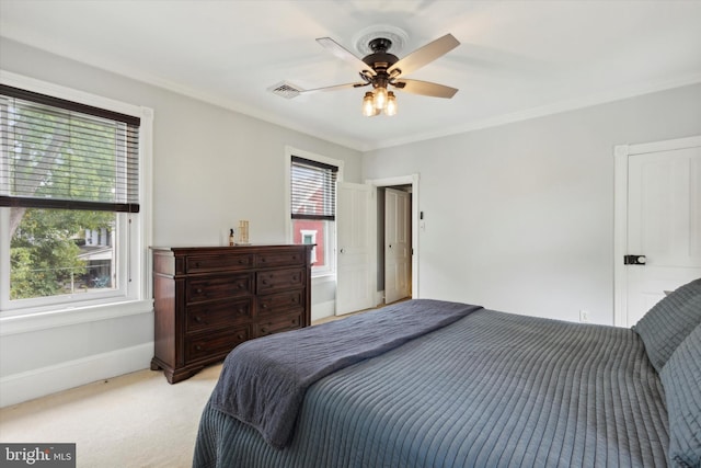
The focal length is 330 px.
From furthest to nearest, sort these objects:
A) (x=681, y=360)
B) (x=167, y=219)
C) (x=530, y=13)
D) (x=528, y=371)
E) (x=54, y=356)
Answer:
(x=167, y=219) > (x=54, y=356) > (x=530, y=13) > (x=528, y=371) > (x=681, y=360)

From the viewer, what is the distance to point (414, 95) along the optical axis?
3305 mm

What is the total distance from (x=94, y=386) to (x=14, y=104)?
214cm

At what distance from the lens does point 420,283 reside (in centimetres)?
454

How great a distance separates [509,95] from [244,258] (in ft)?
10.1

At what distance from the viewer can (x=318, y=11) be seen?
6.74 feet

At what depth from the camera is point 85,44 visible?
95.8 inches

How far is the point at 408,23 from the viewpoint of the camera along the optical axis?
2.14m

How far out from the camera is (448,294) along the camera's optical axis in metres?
4.28

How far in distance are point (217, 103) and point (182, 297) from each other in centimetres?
199

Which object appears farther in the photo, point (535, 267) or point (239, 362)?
point (535, 267)

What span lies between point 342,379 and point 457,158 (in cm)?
369

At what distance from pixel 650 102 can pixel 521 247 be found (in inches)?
69.3

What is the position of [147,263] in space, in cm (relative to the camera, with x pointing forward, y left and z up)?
(288, 179, -26)

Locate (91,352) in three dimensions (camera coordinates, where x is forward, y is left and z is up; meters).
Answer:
(2.61, 2.07, -0.95)

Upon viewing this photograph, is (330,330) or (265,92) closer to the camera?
(330,330)

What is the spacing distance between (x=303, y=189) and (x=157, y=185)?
5.97ft

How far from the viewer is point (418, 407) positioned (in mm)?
1000

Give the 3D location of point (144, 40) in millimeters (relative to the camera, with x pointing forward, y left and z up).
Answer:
(2371, 1502, 1410)

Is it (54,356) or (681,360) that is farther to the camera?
(54,356)

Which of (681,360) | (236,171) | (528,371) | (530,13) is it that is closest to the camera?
(681,360)

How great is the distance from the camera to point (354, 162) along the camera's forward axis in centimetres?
509

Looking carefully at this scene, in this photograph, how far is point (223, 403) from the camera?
4.63ft
